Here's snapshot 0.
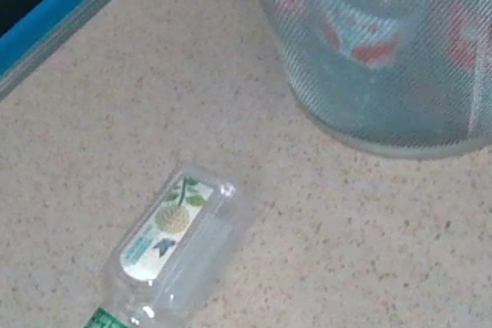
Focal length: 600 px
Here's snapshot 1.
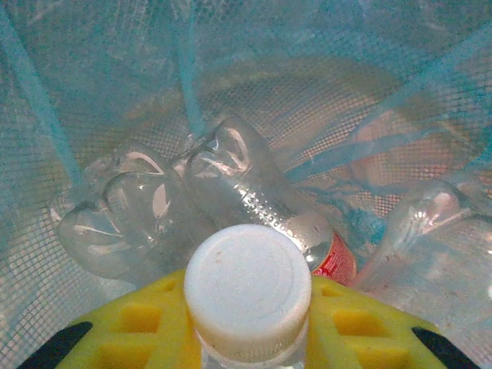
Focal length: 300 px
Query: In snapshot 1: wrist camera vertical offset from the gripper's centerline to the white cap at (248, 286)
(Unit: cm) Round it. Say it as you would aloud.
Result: up by two centimetres
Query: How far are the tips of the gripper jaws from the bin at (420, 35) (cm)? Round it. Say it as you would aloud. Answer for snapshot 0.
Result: twenty-eight centimetres
